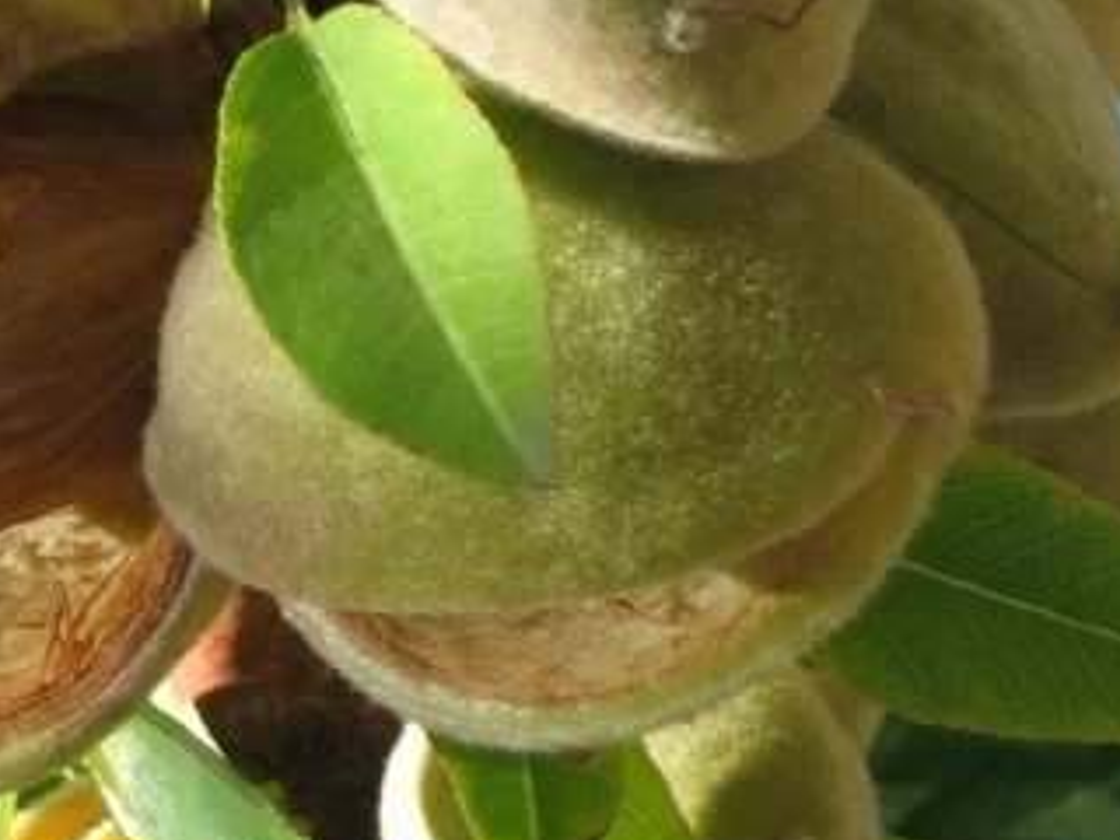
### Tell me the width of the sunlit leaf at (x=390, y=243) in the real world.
About 1.4 cm across.

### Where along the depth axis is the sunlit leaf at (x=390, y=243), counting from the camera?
Its depth is about 21.5 cm.

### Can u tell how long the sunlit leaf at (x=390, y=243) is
2.3 cm end to end.

